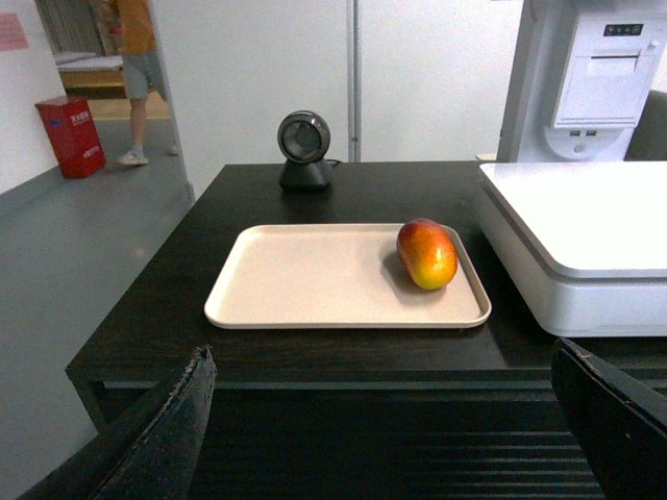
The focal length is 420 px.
> Range to the mango at 426,254? Roughly is fine.
0.46 meters, roughly.
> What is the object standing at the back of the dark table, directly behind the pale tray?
A round black device on a stand
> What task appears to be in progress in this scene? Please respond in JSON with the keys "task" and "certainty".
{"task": "picking up the red and yellow fruit from the tray or placing it there", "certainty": "low"}
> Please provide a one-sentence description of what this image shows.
The image shows a dark tabletop holding a pale tray with a red and yellow mango-like fruit on it, a round black device on a stand behind it, and a large white bin to the right, with a person partly visible in the background.
